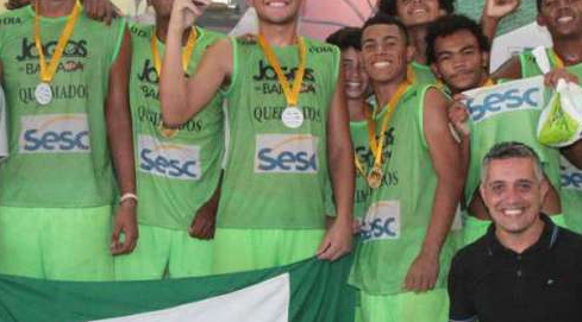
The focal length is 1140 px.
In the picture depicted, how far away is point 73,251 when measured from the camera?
4349 mm

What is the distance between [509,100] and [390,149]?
49 centimetres

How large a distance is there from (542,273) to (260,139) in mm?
1374

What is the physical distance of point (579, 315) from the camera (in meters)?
3.43

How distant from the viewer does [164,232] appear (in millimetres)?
4598

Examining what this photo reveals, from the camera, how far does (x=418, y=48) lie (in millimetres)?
5027

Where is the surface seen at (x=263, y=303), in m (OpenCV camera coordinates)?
(-0.10, 0.53, 4.29)

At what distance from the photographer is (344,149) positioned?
14.6 ft

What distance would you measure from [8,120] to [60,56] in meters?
0.32

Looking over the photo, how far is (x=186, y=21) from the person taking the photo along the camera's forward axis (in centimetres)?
424

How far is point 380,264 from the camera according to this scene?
4.41m

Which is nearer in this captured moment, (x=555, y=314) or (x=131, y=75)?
(x=555, y=314)

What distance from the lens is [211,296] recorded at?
4.25 m

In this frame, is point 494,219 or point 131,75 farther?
point 131,75

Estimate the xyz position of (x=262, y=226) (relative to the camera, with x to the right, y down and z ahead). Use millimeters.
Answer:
(-111, 250, 4406)

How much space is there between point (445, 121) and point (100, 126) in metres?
1.34

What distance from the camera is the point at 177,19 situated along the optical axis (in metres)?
4.21

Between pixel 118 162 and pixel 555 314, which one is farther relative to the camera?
pixel 118 162

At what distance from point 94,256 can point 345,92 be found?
1.20 meters

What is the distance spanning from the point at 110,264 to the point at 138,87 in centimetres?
77

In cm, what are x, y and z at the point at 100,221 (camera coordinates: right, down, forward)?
(-74, 23, 440)
